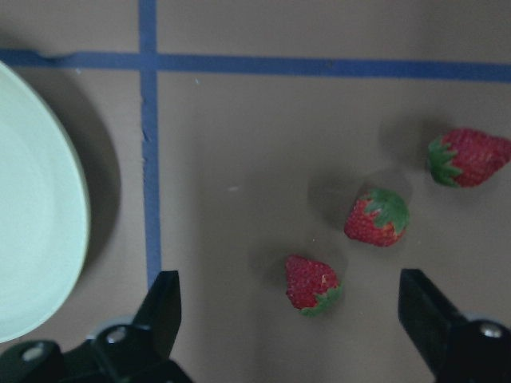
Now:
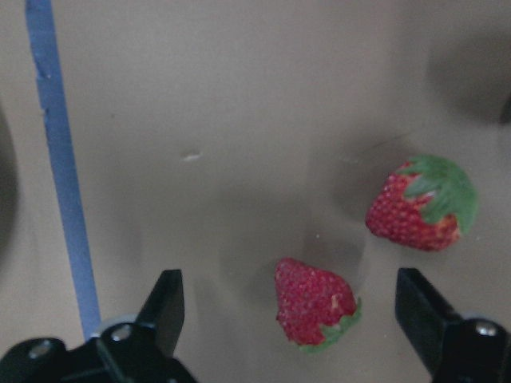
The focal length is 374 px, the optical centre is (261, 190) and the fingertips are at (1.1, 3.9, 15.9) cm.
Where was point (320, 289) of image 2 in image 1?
[314, 271]
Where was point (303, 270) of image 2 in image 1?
[304, 261]
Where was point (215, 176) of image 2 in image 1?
[247, 199]
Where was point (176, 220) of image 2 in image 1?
[219, 229]
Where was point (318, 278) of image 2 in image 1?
[314, 266]
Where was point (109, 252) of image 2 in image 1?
[173, 252]
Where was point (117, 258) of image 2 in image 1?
[179, 255]
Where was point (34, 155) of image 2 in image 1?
[134, 188]
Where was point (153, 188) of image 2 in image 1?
[206, 208]
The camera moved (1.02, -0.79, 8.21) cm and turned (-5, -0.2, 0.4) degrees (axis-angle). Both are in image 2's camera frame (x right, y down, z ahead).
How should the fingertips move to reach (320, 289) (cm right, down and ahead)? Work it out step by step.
In image 1: (314, 271)
Lens distortion: small
Without the rotation = (314, 271) rotated by (5, 0.2, -0.4) degrees = (315, 237)
Parallax in y = 237 − 289 = -52 px
Pixels from centre = 237 − 190 = 47 px
Depth = (focal length × move down − pixels from centre × move ahead) ÷ parallax = (374 × (-0.79) − 47 × 8.21) ÷ (-52) = (-295.46 − 385.87) ÷ (-52) = -681.33 ÷ (-52) = 13.1 cm
Right of the camera = (x − centre x) × depth ÷ focal length = (320 − 261) × 13.1 ÷ 374 = 2.1 cm
Down from the camera = (y − centre y) × depth ÷ focal length = (289 − 190) × 13.1 ÷ 374 = 3.5 cm
From the fingertips = (right, down, depth) − fingertips = (2.1, 3.5, 13.1) − (1.1, 3.9, 15.9) = (1.0, -0.4, -2.8) cm
Would closing now pinch that exact spot? maybe
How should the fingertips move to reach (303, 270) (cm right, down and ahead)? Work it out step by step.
In image 1: (304, 261)
Lens distortion: small
Without the rotation = (304, 261) rotated by (5, 0.2, -0.4) degrees = (305, 227)
Parallax in y = 227 − 270 = -43 px
Pixels from centre = 227 − 190 = 37 px
Depth = (focal length × move down − pixels from centre × move ahead) ÷ parallax = (374 × (-0.79) − 37 × 8.21) ÷ (-43) = (-295.46 − 303.77) ÷ (-43) = -599.23 ÷ (-43) = 13.9 cm
Right of the camera = (x − centre x) × depth ÷ focal length = (303 − 261) × 13.9 ÷ 374 = 1.6 cm
Down from the camera = (y − centre y) × depth ÷ focal length = (270 − 190) × 13.9 ÷ 374 = 3.0 cm
From the fingertips = (right, down, depth) − fingertips = (1.6, 3.0, 13.9) − (1.1, 3.9, 15.9) = (0.5, -0.9, -2.0) cm
Would closing now pinch that exact spot? maybe
